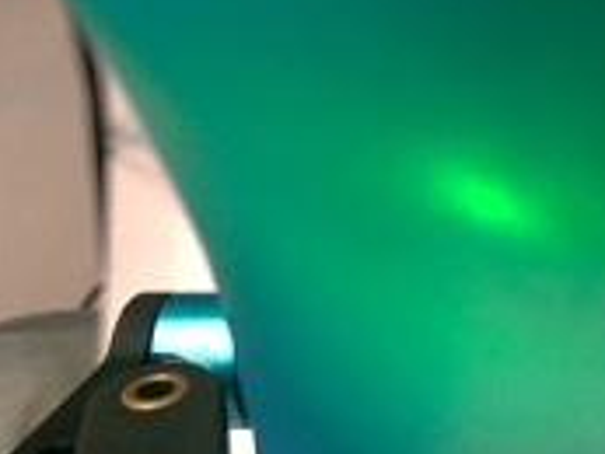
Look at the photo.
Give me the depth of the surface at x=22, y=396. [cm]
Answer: Roughly 36.9 centimetres from the viewpoint.
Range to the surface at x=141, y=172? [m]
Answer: 0.383 metres, roughly.
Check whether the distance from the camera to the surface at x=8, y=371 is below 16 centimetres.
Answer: no
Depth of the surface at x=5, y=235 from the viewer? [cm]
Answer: Close to 118.5 centimetres.
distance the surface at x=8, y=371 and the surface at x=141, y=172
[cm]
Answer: That's roughly 11.0 centimetres.
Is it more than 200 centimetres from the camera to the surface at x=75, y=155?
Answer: no
